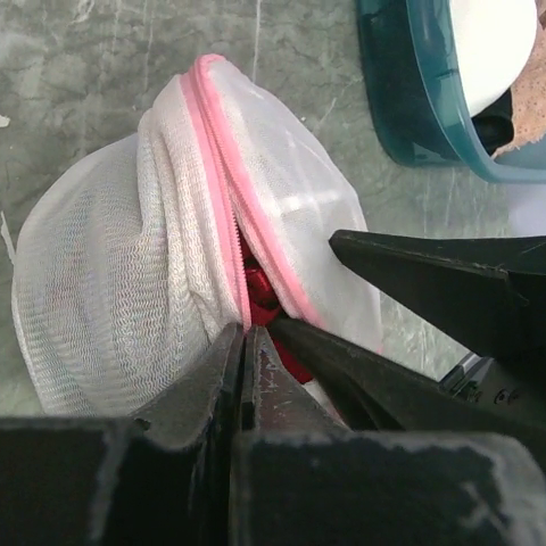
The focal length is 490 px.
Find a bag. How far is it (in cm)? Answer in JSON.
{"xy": [221, 184], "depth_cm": 14.7}
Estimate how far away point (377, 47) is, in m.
0.396
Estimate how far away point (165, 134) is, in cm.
15.4
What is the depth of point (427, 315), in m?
0.181
